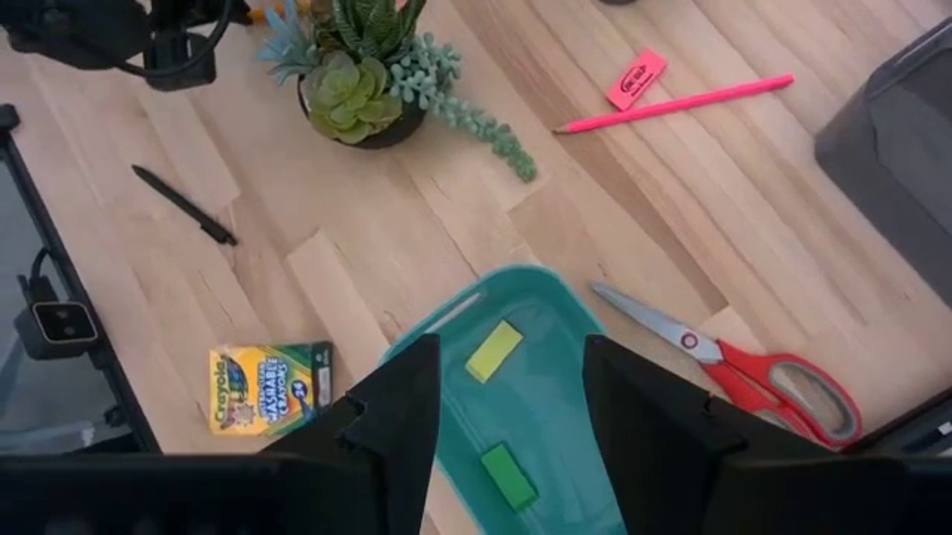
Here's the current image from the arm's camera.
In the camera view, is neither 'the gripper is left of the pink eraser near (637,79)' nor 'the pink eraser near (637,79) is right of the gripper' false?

yes

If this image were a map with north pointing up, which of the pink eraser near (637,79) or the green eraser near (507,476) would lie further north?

the pink eraser

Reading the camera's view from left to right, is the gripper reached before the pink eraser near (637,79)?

yes

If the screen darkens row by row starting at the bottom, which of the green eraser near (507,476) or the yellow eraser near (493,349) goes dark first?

the green eraser

